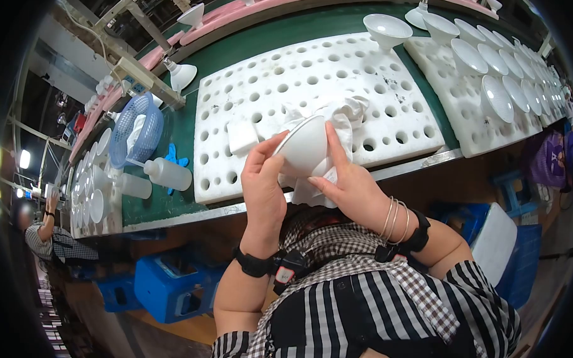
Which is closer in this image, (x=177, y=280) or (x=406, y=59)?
(x=406, y=59)

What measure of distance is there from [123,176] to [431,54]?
91.8 cm

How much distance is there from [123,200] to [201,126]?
467 millimetres

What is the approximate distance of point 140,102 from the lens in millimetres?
535

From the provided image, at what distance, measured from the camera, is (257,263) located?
262 millimetres

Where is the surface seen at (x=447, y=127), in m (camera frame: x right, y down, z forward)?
(0.375, -0.119, 0.324)

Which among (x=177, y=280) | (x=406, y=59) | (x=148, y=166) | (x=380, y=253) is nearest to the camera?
(x=380, y=253)

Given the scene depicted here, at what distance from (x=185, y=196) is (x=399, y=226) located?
475 millimetres

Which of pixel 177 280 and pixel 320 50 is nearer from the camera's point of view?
pixel 320 50

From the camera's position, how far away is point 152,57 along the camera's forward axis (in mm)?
538

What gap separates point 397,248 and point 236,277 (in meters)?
0.26

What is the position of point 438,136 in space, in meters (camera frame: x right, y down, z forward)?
(0.306, -0.085, 0.295)

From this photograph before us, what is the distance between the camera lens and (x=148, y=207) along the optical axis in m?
0.48

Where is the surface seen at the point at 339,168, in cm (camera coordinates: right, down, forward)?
(7.4, -1.4, 26.2)

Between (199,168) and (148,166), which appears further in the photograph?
(199,168)

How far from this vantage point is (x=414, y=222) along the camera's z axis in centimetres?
23.4

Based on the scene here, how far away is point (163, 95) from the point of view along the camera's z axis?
17.81 inches

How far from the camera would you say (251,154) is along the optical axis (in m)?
0.27

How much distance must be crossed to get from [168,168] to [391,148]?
1.517ft

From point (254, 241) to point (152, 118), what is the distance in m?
0.50

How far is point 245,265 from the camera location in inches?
10.35

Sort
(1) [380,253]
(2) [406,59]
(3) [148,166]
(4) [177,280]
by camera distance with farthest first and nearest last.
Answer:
(4) [177,280] → (2) [406,59] → (3) [148,166] → (1) [380,253]

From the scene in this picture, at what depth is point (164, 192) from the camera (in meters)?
0.47
